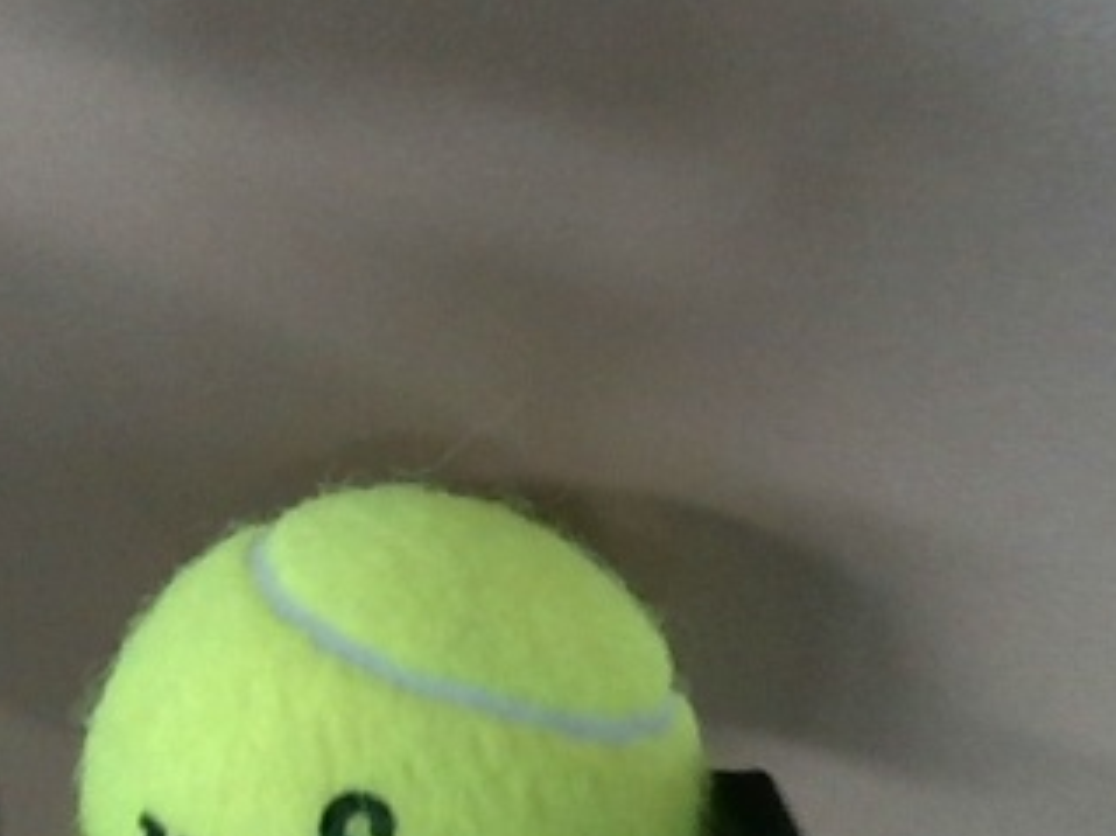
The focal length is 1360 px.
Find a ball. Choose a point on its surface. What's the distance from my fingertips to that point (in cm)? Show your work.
Where the fingertips would meet: pixel (348, 827), depth ~ 16.4 cm
Ball: pixel (397, 785), depth ~ 11.7 cm
Forward = object depth - fingertip depth = 11.7 - 16.4 = -4.7 cm
Right of the fingertips ~ 0.7 cm
Down from the fingertips ~ -2.1 cm
Straight-line distance = sqrt(forward**2 + right**2 + down**2) = sqrt((-4.7)**2 + 0.7**2 + (-2.1)**2) = 5.2 cm
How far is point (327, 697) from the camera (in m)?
0.12
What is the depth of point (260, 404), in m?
0.17
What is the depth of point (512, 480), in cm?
16.6
